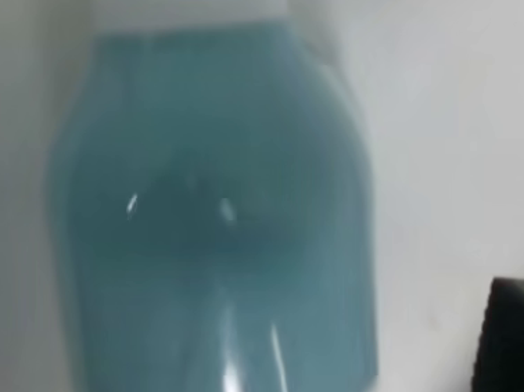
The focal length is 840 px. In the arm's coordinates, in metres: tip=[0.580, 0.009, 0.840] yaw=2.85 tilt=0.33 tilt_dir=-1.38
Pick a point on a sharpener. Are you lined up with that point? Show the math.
Sharpener: at (212, 214)
Going straight down, the gripper lands at: (226, 218)
Error right in the picture ≈ -0.003 m
Error up in the picture ≈ 0.001 m
Picture right, in the arm's axes = (cos(yaw), sin(yaw)) = (cos(2.85), sin(2.85)) = (-0.958, 0.287)
Picture up, in the arm's axes = (-sin(yaw), cos(yaw)) = (-0.287, -0.958)
Move = error right · picture right + error up · picture up = -0.003 · (-0.958, 0.287) + 0.001 · (-0.287, -0.958) = (0.003, -0.002) m
Target = tip + move = (0.580, 0.009) + (0.003, -0.002) = (0.583, 0.007) m
Length of the move = √(0.003² + (-0.002)²) = 0.004 m
Lined up (within 0.02 m)? 0.004 < 0.02, so yes
